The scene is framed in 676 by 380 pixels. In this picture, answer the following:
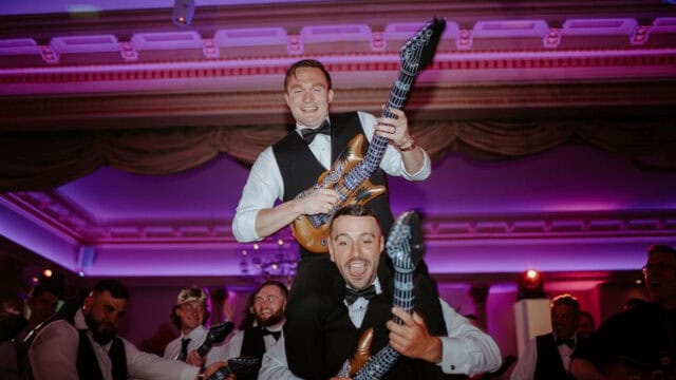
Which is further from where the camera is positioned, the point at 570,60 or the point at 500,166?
the point at 500,166

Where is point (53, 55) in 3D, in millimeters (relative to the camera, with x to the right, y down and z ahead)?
(-3192, -1510, 6965)

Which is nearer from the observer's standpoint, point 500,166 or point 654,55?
point 654,55

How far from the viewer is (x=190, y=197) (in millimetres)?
11531

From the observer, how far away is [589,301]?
510 inches

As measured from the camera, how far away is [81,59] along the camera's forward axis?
23.0 ft

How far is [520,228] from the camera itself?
12617 millimetres

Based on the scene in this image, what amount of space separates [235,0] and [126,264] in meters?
8.49

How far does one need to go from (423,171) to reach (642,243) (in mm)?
11641

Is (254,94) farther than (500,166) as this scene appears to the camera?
No

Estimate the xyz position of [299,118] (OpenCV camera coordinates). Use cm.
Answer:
(-17, -32, 276)

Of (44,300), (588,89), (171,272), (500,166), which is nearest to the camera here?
(44,300)

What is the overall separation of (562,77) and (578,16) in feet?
2.26

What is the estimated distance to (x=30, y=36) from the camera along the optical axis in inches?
261

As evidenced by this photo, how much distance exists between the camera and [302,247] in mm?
2729

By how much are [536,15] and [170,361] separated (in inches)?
187

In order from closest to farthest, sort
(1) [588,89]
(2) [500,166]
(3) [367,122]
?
(3) [367,122], (1) [588,89], (2) [500,166]

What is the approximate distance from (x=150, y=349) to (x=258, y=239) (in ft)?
14.8

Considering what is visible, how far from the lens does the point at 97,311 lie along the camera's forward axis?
4.40 m

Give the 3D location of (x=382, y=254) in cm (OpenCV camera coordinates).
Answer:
(18, 25, 243)

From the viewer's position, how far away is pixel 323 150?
2.74 metres

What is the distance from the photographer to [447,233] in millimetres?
12727

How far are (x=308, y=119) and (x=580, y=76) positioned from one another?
4890mm
